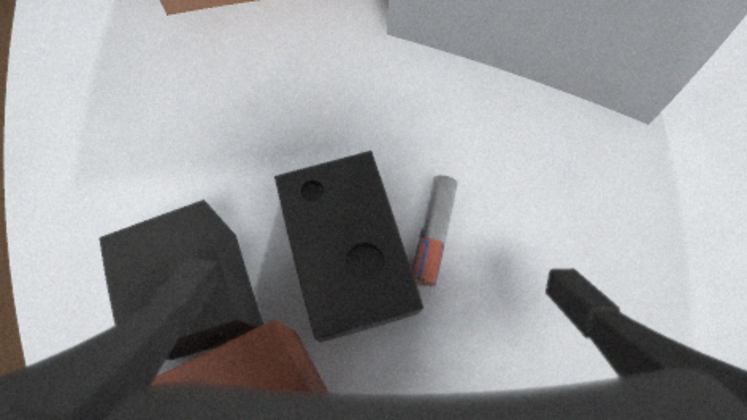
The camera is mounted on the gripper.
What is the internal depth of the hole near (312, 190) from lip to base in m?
0.004 meters

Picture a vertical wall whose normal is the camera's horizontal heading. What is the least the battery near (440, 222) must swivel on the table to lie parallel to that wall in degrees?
75°

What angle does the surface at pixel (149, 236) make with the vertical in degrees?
90°

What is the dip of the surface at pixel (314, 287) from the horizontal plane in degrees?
0°

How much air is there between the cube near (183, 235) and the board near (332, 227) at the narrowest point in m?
0.019 meters

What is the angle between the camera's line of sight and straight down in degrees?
20°

